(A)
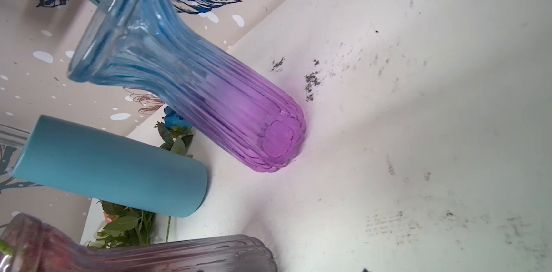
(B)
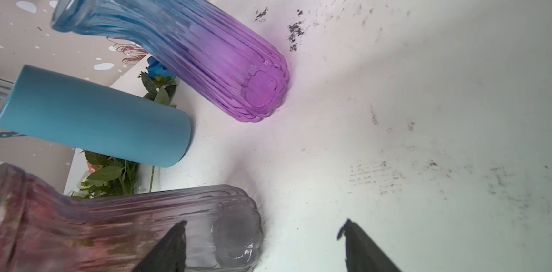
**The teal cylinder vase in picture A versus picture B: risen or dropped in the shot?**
dropped

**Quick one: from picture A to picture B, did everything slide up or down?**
up

